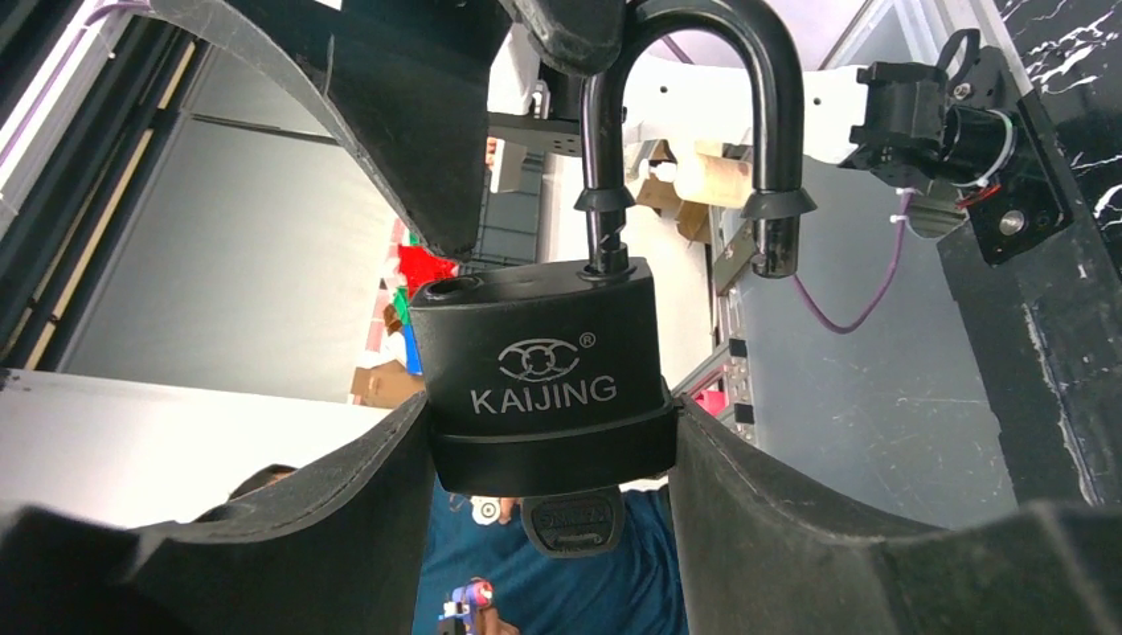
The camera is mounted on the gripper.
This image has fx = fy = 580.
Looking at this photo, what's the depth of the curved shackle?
0.10 m.

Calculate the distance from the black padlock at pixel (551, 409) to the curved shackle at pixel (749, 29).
0.08 m.

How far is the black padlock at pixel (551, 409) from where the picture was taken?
0.12 m.

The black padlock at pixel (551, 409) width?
0.05 m.

